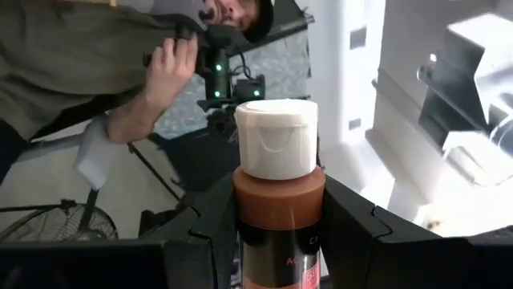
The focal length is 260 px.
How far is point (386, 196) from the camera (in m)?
3.27
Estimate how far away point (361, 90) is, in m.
2.79
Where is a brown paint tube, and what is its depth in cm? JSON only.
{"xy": [279, 210], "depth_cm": 8.4}
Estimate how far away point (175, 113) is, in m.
2.51
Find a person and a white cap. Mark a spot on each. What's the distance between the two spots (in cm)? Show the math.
Person: at (104, 65), depth ≈ 63.5 cm
White cap: at (276, 137), depth ≈ 8.4 cm
Gap in the image plane ≈ 42.0 cm
Depth gap = 63.5 - 8.4 = 55.1 cm
Straight-line distance = sqrt(gap in the image plane^2 + depth gap^2) = sqrt(42.0^2 + 55.1^2) = 69.3 cm
